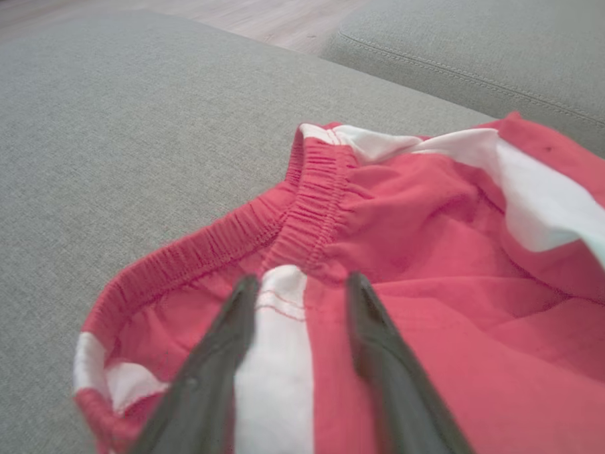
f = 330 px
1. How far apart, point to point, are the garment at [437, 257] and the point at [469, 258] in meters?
0.013 metres
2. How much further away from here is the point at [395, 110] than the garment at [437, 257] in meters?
0.116 metres
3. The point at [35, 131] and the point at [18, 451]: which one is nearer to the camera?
the point at [18, 451]
